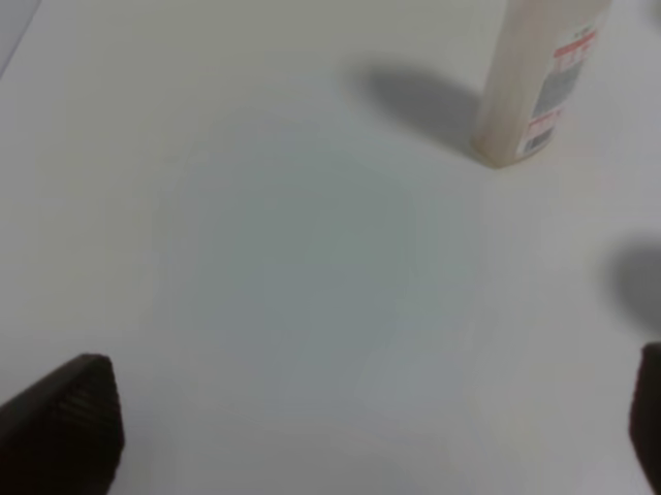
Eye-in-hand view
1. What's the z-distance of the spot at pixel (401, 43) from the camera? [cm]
55.6cm
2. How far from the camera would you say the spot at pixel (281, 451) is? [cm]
32.8cm
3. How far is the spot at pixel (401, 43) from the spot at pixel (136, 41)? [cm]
22.8cm
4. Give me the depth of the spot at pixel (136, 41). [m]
0.537m
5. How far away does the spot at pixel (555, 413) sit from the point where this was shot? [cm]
35.0cm
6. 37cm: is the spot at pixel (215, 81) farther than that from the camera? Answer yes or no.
yes
